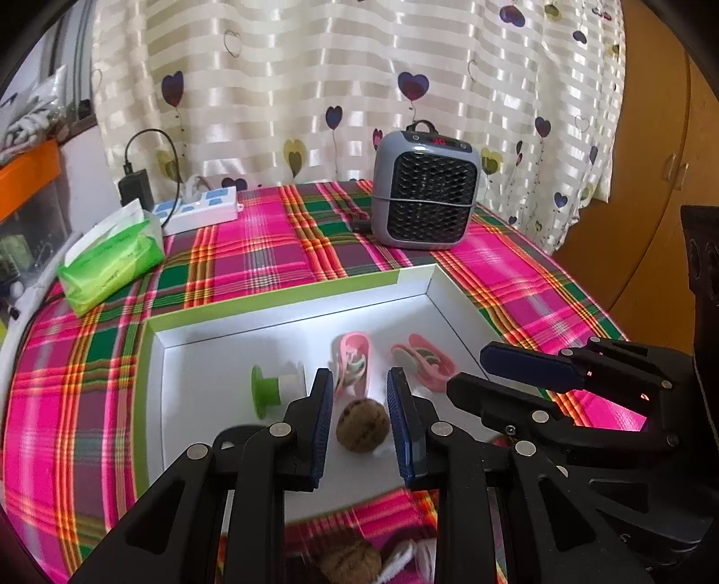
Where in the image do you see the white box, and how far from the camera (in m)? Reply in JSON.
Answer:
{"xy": [454, 306], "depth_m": 0.221}

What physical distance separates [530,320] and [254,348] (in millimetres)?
262

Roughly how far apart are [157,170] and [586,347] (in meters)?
0.553

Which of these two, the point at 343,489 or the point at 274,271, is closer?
the point at 343,489

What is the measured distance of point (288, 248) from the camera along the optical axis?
0.294 meters

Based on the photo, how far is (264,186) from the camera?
0.442m

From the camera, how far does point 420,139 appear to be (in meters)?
0.233

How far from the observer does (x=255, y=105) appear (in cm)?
34.9

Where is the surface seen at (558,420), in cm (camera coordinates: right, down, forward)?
(7.5, 4.3, 7.7)

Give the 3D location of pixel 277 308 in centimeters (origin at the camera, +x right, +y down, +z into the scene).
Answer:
(-6.1, 0.2, 20.0)

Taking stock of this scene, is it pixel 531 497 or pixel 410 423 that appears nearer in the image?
pixel 531 497

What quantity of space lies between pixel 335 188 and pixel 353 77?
8.42 inches

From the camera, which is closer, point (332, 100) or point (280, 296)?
point (280, 296)

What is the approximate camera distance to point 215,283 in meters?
0.242

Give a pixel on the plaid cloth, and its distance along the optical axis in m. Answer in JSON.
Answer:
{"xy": [269, 255], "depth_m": 0.282}

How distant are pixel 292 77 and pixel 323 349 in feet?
1.458

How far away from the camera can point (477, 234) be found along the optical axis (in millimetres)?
373

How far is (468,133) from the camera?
47.9cm

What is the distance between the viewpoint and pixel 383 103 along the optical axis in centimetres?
42.7
